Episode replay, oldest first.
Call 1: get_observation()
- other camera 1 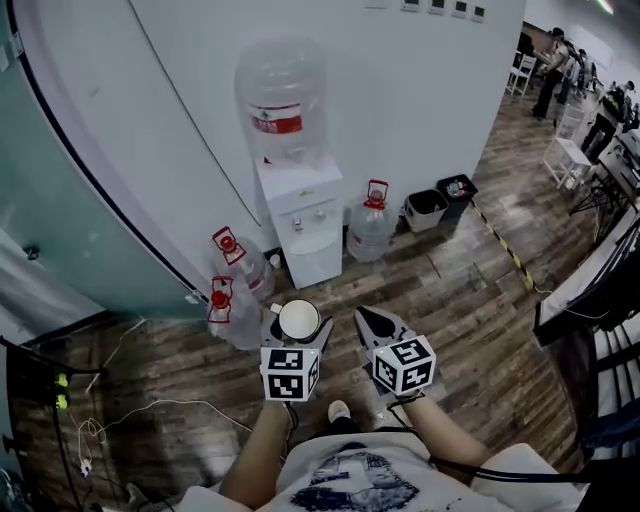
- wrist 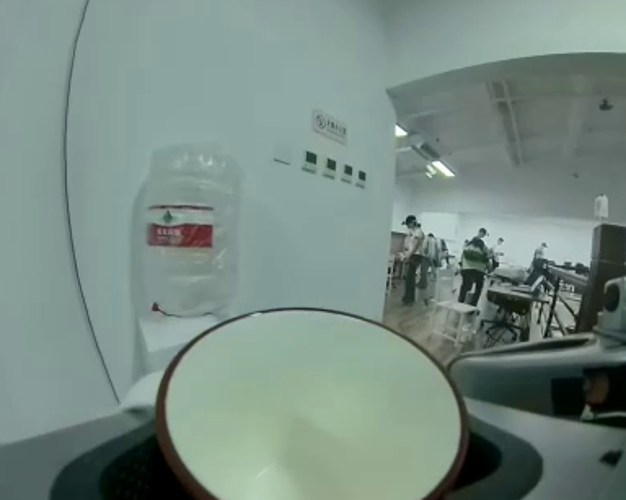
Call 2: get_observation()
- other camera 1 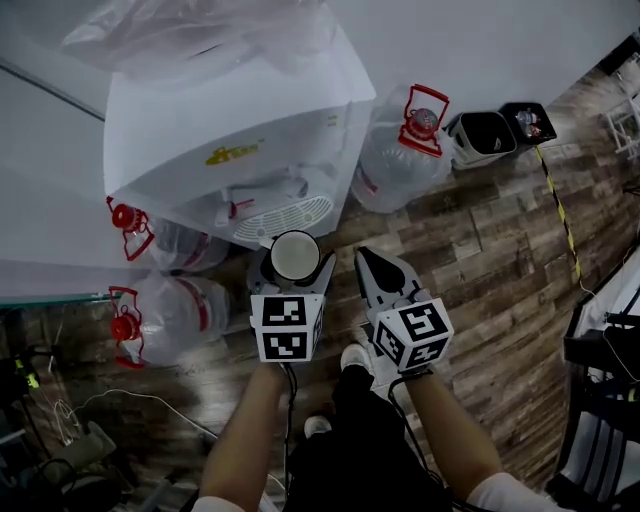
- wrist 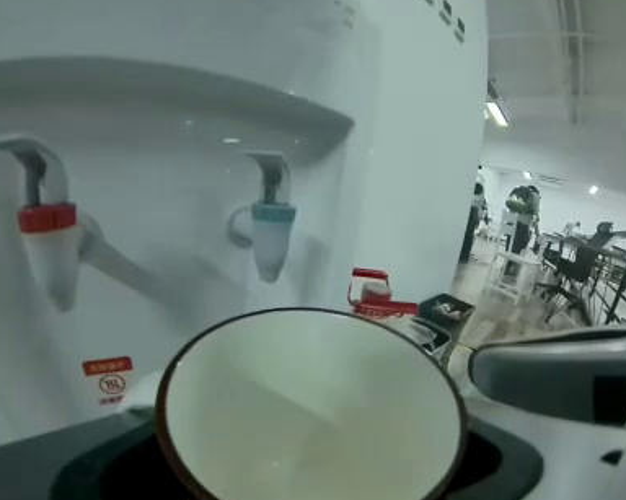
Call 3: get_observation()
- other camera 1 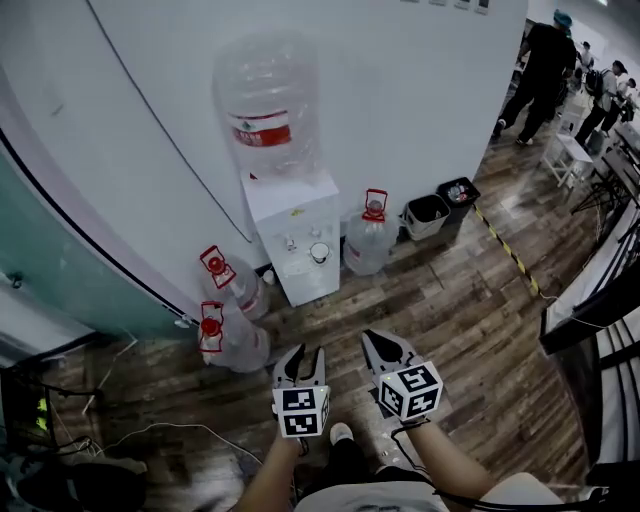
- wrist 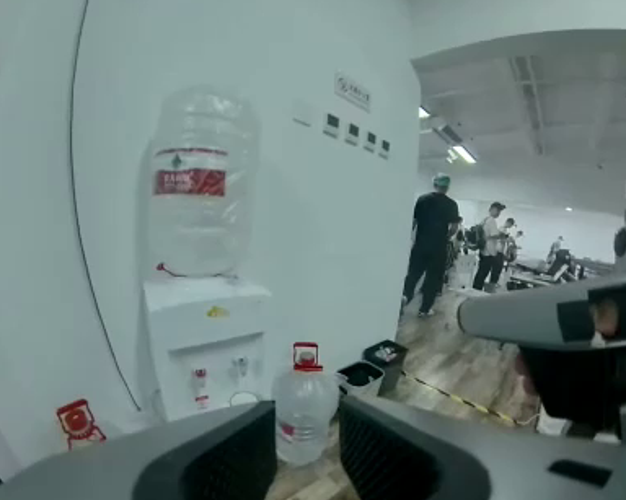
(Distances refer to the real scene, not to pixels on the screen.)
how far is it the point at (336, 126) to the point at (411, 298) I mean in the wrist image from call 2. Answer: 36.1 inches
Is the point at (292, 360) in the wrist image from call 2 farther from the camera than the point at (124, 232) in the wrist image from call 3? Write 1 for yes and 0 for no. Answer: 0
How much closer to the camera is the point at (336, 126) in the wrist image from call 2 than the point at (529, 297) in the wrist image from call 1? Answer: 91.0 inches
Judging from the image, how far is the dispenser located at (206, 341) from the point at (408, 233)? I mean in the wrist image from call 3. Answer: 54.8 inches
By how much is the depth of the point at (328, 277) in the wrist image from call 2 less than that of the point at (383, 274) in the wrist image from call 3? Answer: 47.4 inches
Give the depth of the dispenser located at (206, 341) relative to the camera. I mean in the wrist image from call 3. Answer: 19.6 inches
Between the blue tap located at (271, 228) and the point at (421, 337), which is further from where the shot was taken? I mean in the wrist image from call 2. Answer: the point at (421, 337)
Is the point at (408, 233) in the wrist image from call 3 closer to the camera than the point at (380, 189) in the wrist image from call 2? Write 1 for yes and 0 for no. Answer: 0
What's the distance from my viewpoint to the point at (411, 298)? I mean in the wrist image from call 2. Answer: 37.4 inches
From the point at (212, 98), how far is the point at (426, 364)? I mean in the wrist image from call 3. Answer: 83.8 inches
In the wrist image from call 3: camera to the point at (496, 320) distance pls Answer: 4.3 inches
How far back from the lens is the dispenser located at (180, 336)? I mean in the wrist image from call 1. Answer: 20.9 inches
